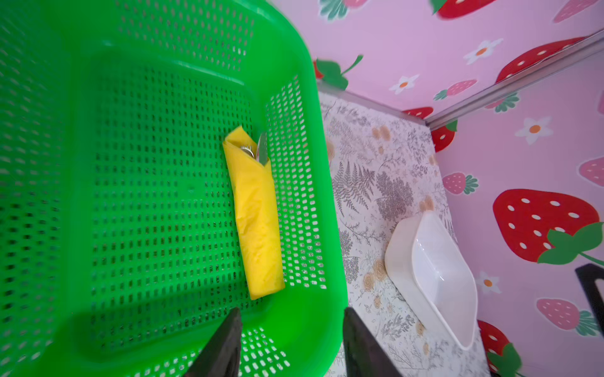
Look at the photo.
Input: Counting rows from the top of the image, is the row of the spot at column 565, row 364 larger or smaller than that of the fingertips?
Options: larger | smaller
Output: larger
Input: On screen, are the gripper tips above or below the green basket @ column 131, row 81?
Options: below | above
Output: below
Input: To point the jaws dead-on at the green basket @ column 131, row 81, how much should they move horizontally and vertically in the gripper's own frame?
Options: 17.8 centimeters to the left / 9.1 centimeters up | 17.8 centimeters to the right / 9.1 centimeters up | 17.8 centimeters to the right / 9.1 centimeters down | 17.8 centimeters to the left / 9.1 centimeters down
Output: 17.8 centimeters to the left / 9.1 centimeters up
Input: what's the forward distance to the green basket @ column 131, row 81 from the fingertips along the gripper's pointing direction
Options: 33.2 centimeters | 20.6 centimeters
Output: 20.6 centimeters
